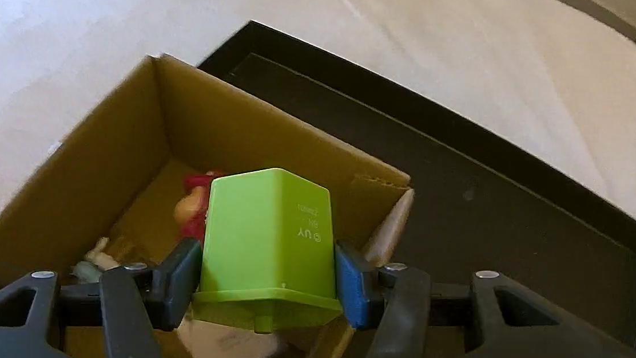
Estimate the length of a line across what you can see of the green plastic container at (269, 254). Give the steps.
Real size ≈ 4.1 cm
Edges: (202, 258), (333, 243)
Size in the image = √((333 − 202)² + (258 − 243)²) = 132 px
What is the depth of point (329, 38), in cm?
37.4
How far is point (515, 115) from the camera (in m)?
0.327
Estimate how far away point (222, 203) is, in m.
0.134
